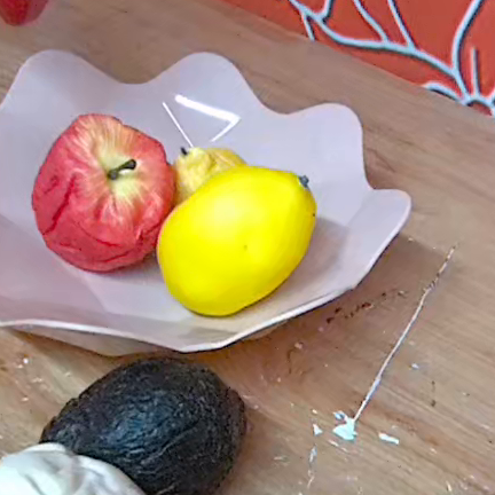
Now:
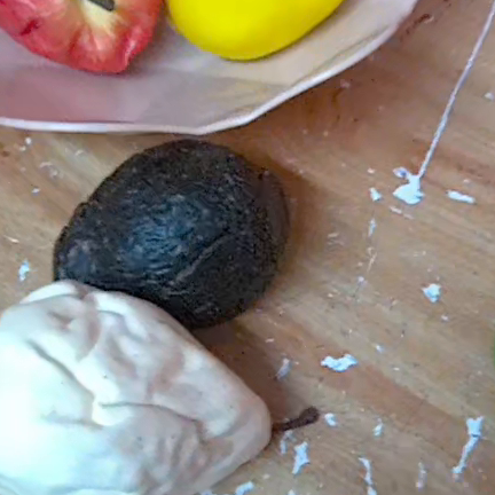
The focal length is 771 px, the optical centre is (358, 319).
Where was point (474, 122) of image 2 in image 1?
[403, 383]
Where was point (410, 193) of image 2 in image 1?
[347, 431]
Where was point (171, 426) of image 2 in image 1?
out of view
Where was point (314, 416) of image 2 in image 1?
out of view
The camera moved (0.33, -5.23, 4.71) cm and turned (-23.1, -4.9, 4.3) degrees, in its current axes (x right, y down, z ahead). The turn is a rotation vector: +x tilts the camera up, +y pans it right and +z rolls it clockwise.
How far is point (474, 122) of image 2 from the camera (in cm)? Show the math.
In image 1: (403, 383)
Lens distortion: small, but non-square pixels can throw off triangulation
Depth by eye ≈ 33.2 cm
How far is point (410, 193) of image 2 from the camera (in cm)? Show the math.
In image 1: (347, 431)
Lens distortion: small, but non-square pixels can throw off triangulation
Depth by eye ≈ 31.4 cm
